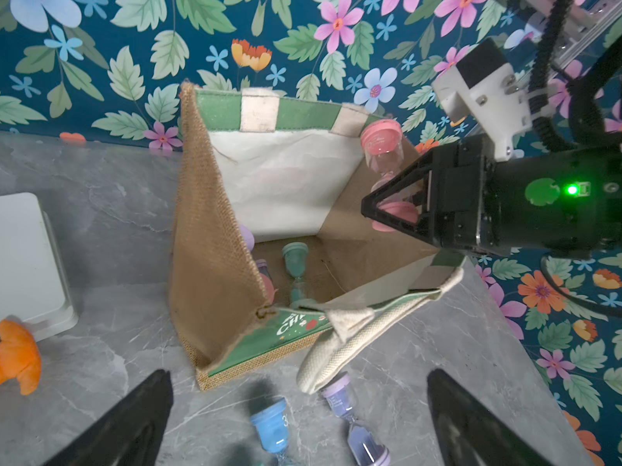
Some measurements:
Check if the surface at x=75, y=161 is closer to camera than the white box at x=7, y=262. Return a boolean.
false
